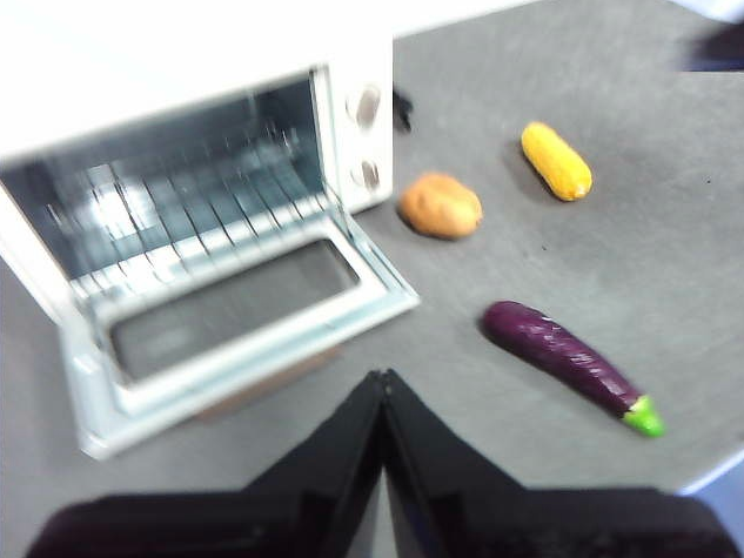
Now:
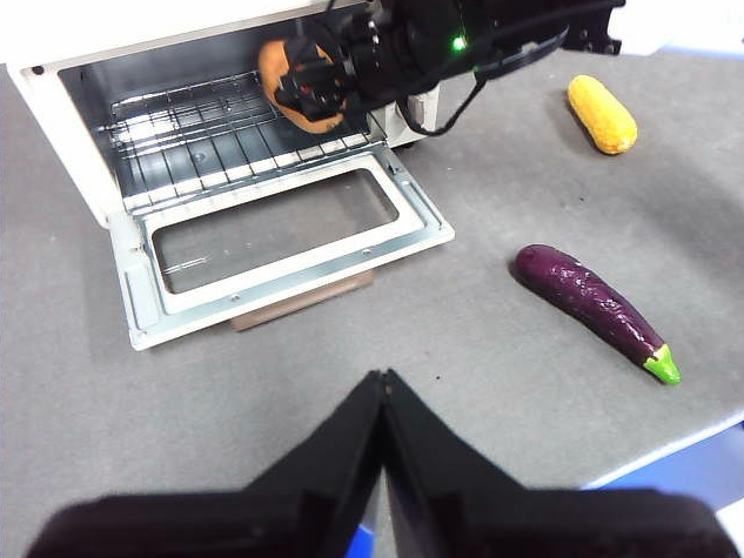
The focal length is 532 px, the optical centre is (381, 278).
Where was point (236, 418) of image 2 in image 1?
hidden
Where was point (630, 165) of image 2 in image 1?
[589, 210]
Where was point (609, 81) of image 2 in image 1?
[561, 128]
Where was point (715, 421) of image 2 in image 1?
[702, 473]
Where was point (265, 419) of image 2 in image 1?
hidden
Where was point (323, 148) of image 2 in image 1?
[281, 221]
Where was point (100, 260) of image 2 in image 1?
[54, 357]
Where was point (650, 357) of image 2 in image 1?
[628, 411]
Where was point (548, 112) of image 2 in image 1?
[504, 163]
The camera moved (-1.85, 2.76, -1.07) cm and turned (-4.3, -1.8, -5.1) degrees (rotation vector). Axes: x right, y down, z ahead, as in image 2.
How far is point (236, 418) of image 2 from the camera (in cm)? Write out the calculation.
In image 1: hidden, so can't triangulate
Depth by eye ≈ 43.4 cm
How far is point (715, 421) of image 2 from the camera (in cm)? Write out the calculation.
In image 1: (702, 473)
Lens distortion: small
With the camera's turn undone = (702, 473) rotated by (4.3, 1.8, 5.1) degrees = (699, 460)
Disparity in y = 460 - 421 = 39 px
Pixels from centre = 460 - 278 = 182 px
Depth = (focal length × move down - pixels from centre × move ahead) / disparity = (532 × 2.76 - 182 × (-1.07)) / 39 = (1468.32 - (-194.74)) / 39 = 1663.06 / 39 = 42.6 cm
